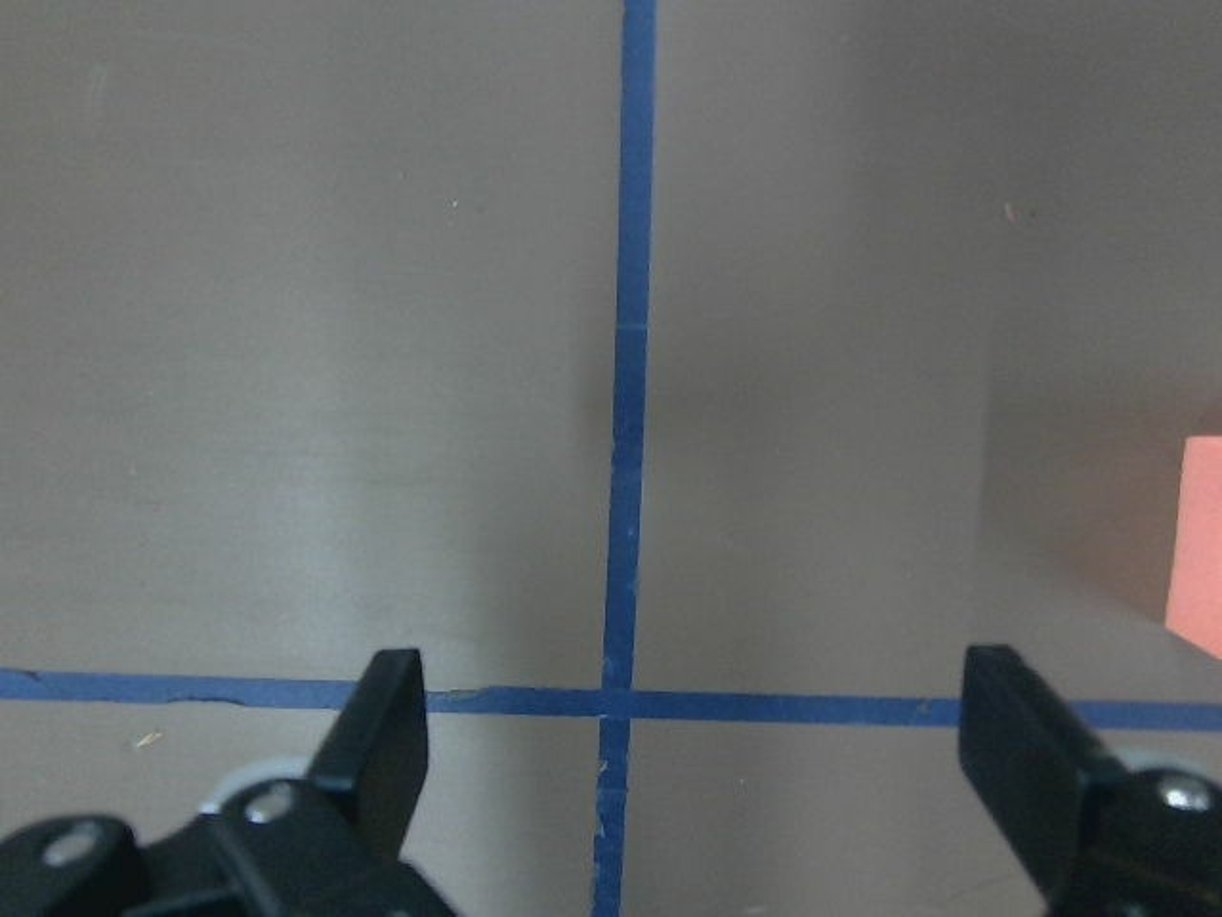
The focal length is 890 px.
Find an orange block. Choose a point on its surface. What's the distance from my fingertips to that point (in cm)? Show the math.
Where the fingertips would meet: pixel (690, 672), depth ≈ 15.9 cm
Orange block: pixel (1194, 602), depth ≈ 28.0 cm
Ahead = object depth - fingertip depth = 28.0 - 15.9 = 12.1 cm
Right of the fingertips ≈ 16.7 cm
Down from the fingertips ≈ 0.8 cm
Total distance = sqrt(ahead^2 + right^2 + down^2) = sqrt(12.1^2 + 16.7^2 + 0.8^2) = 20.6 cm
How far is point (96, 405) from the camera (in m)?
0.277
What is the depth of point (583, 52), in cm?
26.3
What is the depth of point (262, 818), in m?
0.096
